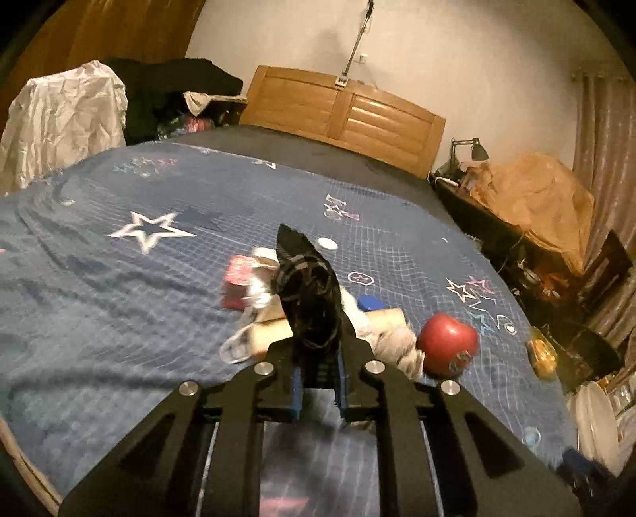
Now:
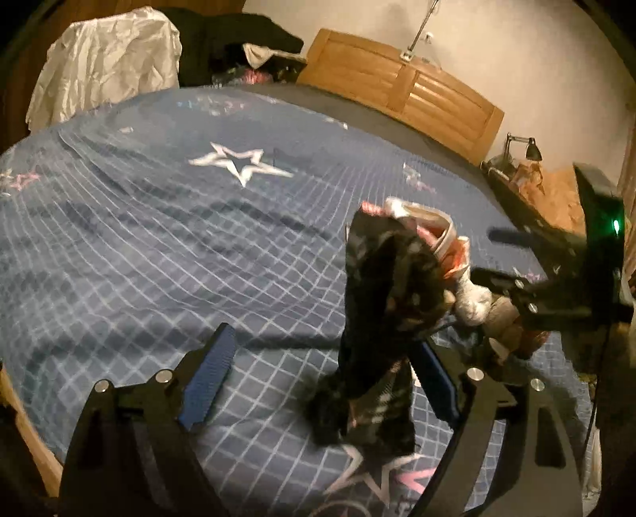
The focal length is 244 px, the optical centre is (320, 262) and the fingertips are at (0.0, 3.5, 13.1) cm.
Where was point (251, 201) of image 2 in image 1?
[144, 270]
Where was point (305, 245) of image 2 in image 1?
[184, 303]
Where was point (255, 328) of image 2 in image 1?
[125, 372]
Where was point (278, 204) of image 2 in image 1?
[168, 268]
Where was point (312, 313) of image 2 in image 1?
[177, 360]
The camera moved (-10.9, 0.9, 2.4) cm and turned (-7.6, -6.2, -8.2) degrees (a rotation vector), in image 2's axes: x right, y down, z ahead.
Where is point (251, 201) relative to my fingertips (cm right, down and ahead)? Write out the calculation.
Match in image 1: (144, 270)
Lens distortion: too large to triangulate
Depth ≈ 23.7 cm
Right of the camera ≈ -7.1 cm
Down from the camera ≈ -6.2 cm
From the fingertips = (right, down, depth) - fingertips = (-7.1, -6.2, 23.7) - (0.0, 3.5, 13.1) = (-7.1, -9.7, 10.6) cm
Would closing now pinch that exact spot? no
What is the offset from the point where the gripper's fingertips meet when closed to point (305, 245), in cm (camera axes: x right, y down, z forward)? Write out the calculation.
Match in image 1: (184, 303)
Lens distortion: too large to triangulate
Depth ≈ 22.7 cm
Right of the camera = (x - centre x) × depth / focal length = (305 - 320) × 22.7 / 244 = -1.4 cm
Down from the camera = (y - centre y) × depth / focal length = (245 - 262) × 22.7 / 244 = -1.6 cm
From the fingertips = (right, down, depth) - fingertips = (-1.4, -1.6, 22.7) - (0.0, 3.5, 13.1) = (-1.4, -5.1, 9.6) cm
Would closing now pinch that exact spot? no
